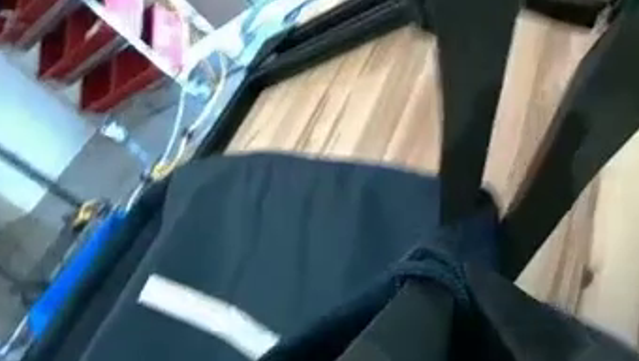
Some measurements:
hey which is further back, the surface at (156,51) or the surface at (280,81)
The farther one is the surface at (156,51).
Depth estimate for the surface at (401,81), please.
Roughly 495 millimetres.
Quick one: the surface at (23,264) nearer the lens than the surface at (638,298)? Return a boolean.
False
Could you check which is nearer to the camera, the surface at (49,205) or the surface at (418,149)?
The surface at (418,149) is in front.
How far is it from the surface at (418,149) over to the surface at (23,264)?
3591 millimetres
Report the point-to-point distance between the surface at (49,205) and the surface at (401,81).
About 3694 millimetres apart.
